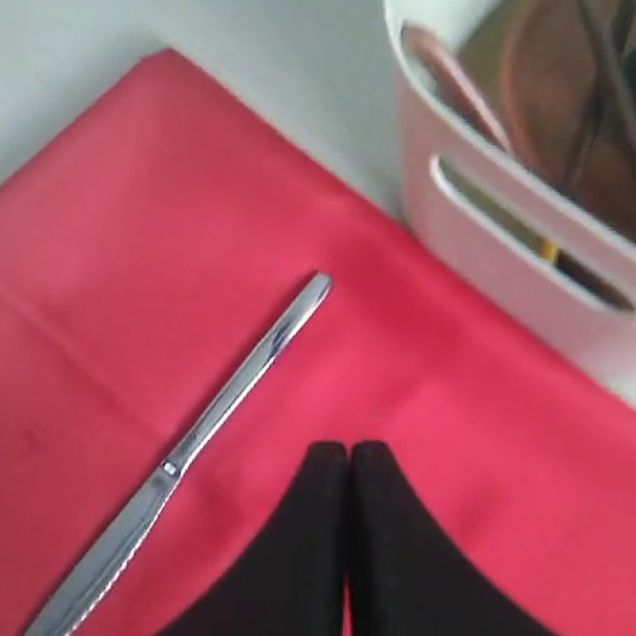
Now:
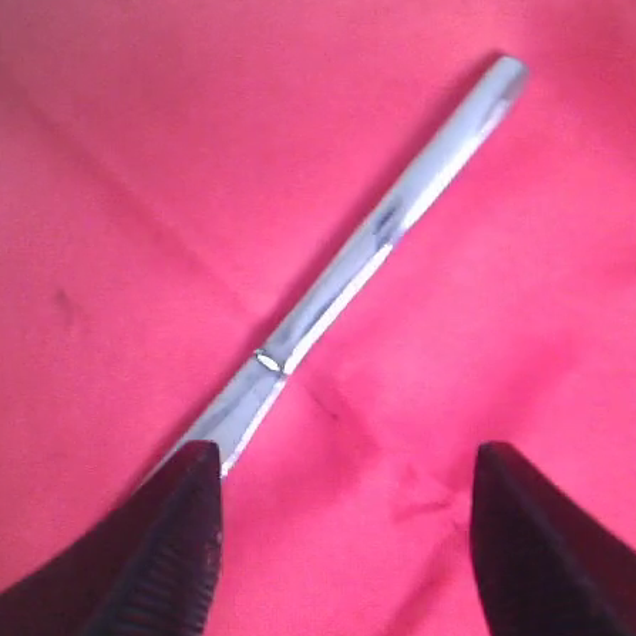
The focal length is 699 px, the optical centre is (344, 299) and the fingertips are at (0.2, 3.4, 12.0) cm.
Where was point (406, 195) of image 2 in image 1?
[261, 355]
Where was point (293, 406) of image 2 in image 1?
[186, 496]
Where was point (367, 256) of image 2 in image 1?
[238, 393]
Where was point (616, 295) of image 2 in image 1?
[391, 412]
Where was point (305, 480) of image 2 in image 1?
[194, 545]
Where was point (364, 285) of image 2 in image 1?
[233, 413]
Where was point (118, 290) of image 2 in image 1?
[68, 428]
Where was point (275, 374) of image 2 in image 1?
[174, 476]
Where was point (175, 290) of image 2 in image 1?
[107, 426]
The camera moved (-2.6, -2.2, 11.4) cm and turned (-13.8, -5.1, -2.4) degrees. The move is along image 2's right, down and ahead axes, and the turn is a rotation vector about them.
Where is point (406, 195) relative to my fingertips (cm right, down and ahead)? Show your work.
Same point in image 1: (261, 355)
Lens distortion: small
Without the rotation = (261, 355) rotated by (13.8, 5.1, 2.4) degrees = (325, 183)
Shift in x = 325 - 406 = -81 px
Pixels from centre = 325 - 344 = -19 px
Depth = (focal length * move right - pixels from centre * move ahead) / shift = (699 * (-2.6) - (-19) * 11.4) / (-81) = (-1817.4 - (-216.6)) / (-81) = -1600.8 / (-81) = 19.8 cm
Right of the camera = (x - centre x) * depth / focal length = (406 - 344) * 19.8 / 699 = 1.8 cm
Down from the camera = (y - centre y) * depth / focal length = (195 - 299) * 19.8 / 699 = -2.9 cm
From the fingertips = (right, down, depth) - fingertips = (1.8, -2.9, 19.8) - (0.2, 3.4, 12.0) = (1.6, -6.3, 7.8) cm
Between the fingers? no
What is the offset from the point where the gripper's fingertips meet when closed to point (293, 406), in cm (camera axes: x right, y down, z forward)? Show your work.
Same point in image 1: (186, 496)
Lens distortion: small
Without the rotation = (186, 496) rotated by (13.8, 5.1, 2.4) degrees = (251, 316)
Shift in y = 316 - 406 = -90 px
Pixels from centre = 316 - 299 = 17 px
Depth = (focal length * move down - pixels from centre * move ahead) / shift = (699 * (-2.2) - 17 * 11.4) / (-90) = (-1537.8 - 193.8) / (-90) = -1731.6 / (-90) = 19.2 cm
Right of the camera = (x - centre x) * depth / focal length = (293 - 344) * 19.2 / 699 = -1.4 cm
Down from the camera = (y - centre y) * depth / focal length = (406 - 299) * 19.2 / 699 = 2.9 cm
From the fingertips = (right, down, depth) - fingertips = (-1.4, 2.9, 19.2) - (0.2, 3.4, 12.0) = (-1.6, -0.5, 7.2) cm
Between the fingers? no
